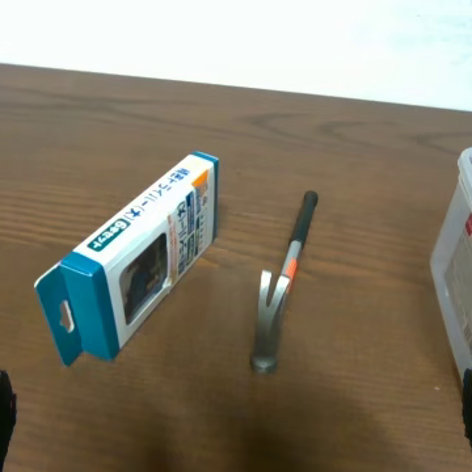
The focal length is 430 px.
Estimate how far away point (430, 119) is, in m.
0.56
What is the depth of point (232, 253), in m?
0.34
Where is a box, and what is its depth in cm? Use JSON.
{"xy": [101, 290], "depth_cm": 22.4}
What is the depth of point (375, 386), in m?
0.26
